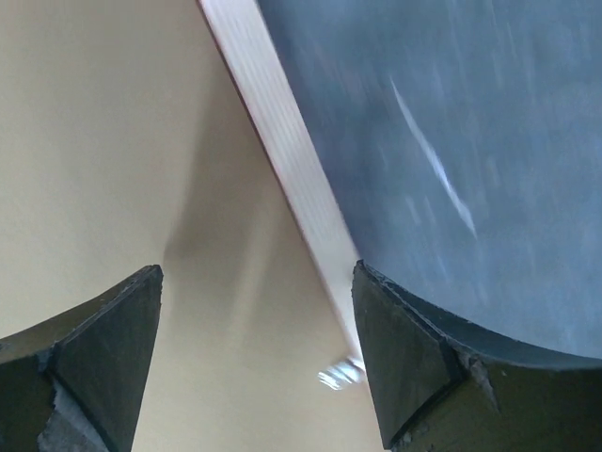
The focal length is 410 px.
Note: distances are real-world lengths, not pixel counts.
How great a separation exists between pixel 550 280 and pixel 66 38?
0.223 meters

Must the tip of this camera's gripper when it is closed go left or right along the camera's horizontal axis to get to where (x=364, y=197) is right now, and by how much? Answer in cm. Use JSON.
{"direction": "right", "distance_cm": 4.2}

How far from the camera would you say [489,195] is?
0.176 metres

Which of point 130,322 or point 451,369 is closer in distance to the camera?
point 451,369

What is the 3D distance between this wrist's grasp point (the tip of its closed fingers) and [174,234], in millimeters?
40

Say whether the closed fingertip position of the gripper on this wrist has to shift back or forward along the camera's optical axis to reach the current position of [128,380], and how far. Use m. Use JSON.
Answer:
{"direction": "back", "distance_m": 0.043}

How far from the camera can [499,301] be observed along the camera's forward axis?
0.195 m

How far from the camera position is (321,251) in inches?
6.81

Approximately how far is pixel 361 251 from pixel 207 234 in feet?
0.215

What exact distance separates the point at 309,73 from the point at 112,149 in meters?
0.079

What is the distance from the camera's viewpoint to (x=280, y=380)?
194 millimetres

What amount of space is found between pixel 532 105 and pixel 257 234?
11.9 cm

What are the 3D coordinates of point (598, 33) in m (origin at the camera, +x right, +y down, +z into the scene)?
(0.109, -0.071, 0.161)

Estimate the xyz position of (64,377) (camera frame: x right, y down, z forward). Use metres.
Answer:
(-0.044, 0.028, 0.071)

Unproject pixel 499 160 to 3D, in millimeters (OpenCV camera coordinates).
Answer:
(79, -26, 172)

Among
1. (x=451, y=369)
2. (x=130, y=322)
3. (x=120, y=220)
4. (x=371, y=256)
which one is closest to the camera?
(x=451, y=369)

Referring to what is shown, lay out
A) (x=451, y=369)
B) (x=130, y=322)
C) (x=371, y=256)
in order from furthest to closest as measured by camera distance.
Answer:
1. (x=371, y=256)
2. (x=130, y=322)
3. (x=451, y=369)

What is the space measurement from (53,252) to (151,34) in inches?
3.73

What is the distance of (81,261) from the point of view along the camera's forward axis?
0.160 metres

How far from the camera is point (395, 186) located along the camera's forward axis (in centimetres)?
16.9

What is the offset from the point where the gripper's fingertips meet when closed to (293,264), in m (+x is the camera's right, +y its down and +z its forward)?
(0.013, -0.001, 0.026)

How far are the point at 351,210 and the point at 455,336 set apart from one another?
0.300 feet

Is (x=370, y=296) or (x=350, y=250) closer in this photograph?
(x=370, y=296)

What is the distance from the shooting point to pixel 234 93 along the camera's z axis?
5.84 inches

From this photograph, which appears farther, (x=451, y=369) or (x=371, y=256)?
(x=371, y=256)

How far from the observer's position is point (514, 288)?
7.63 inches

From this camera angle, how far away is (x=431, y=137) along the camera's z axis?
0.165 m
